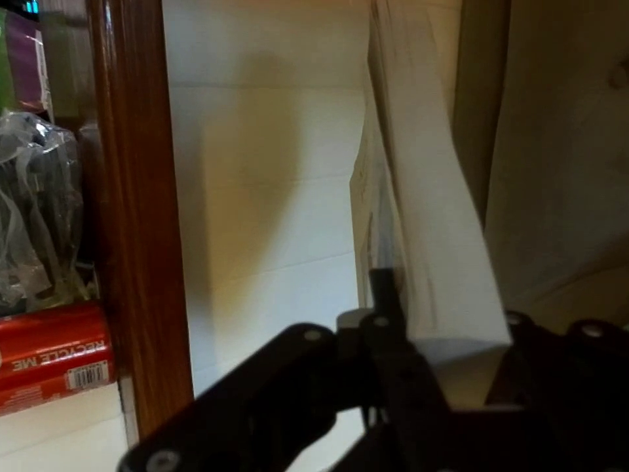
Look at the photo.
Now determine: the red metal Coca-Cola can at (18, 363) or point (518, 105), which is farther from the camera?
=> Point (518, 105).
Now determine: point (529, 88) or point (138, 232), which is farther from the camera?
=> Point (529, 88).
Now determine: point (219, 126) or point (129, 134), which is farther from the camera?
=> Point (219, 126).
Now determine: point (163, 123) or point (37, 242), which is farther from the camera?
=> Point (37, 242).
